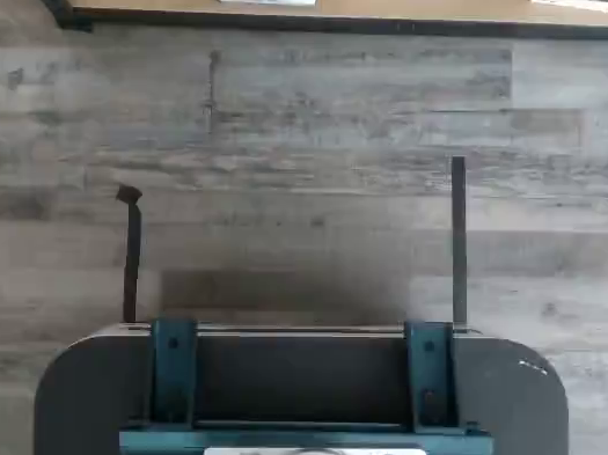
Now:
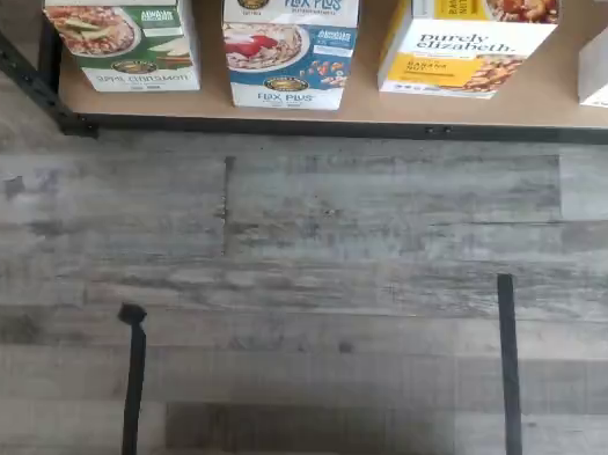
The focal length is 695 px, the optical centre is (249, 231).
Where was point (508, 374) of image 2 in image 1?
[458, 243]
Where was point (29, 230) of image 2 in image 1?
[32, 119]
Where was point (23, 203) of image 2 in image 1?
[25, 93]
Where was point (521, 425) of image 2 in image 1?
[467, 286]
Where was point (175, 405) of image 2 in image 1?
[169, 273]
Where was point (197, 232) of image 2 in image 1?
[186, 120]
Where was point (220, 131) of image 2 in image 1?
[206, 26]
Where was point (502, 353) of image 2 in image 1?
[453, 224]
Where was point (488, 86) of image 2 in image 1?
out of view
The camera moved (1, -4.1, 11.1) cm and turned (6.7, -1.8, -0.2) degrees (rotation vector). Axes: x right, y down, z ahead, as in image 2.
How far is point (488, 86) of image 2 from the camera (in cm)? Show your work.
Match in image 1: out of view, so can't triangulate
Depth by eye ≈ 78.2 cm
